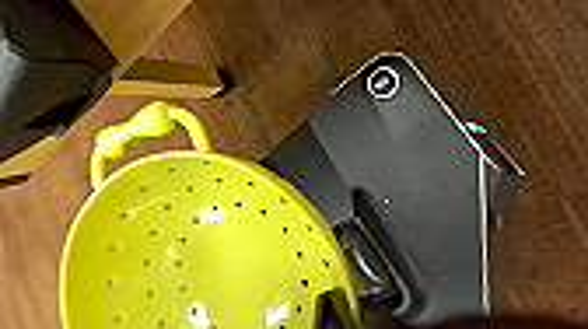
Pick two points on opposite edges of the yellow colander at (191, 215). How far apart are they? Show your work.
True size: about 11.2 cm
Endpoints: (78, 215), (320, 215)
Apparent size = 320 - 78 = 242 px
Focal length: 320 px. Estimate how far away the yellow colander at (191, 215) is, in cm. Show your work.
Depth = focal length * true size / apparent size = 320 * 11.2 / 242 = 14.8 cm
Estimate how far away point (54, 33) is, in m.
0.225
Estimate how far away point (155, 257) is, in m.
0.161
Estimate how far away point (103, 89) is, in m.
0.314
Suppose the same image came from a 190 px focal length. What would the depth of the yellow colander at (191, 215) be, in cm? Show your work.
Depth = focal length * true size / apparent size = 190 * 11.2 / 242 = 8.8 cm
